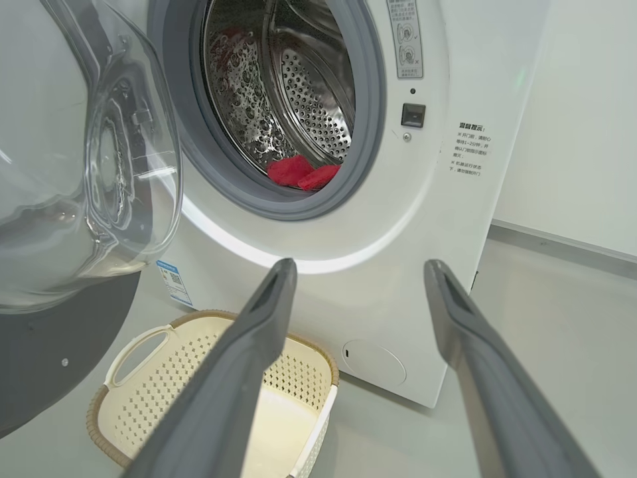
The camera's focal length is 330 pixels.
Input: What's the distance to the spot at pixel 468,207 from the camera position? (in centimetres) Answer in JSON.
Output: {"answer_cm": 30.1}
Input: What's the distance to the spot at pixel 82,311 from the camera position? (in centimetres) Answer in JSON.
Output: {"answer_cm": 30.9}
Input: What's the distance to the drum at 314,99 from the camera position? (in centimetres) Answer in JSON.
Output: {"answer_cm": 69.9}
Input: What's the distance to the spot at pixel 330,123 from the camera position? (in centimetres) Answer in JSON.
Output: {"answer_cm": 71.5}
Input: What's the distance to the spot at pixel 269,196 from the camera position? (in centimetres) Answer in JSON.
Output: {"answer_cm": 46.8}
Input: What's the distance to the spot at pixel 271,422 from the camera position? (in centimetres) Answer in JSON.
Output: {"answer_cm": 50.7}
